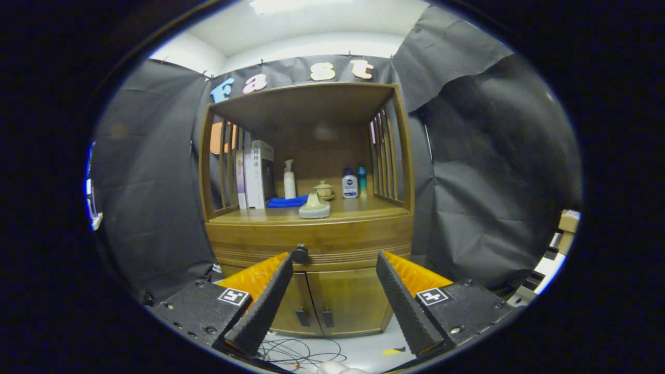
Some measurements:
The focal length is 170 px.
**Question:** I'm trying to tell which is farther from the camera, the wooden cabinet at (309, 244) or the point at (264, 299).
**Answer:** The wooden cabinet at (309, 244).

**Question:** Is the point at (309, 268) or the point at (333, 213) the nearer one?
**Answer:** The point at (309, 268).

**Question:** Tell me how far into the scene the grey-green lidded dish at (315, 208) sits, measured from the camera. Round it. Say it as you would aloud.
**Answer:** Fifteen inches.

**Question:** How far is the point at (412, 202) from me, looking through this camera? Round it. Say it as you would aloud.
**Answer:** Fourteen inches.

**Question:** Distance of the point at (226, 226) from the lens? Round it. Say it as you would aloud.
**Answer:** Fourteen inches.

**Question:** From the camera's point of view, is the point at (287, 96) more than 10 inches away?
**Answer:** Yes.

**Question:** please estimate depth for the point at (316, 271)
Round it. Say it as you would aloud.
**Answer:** Fifteen inches.

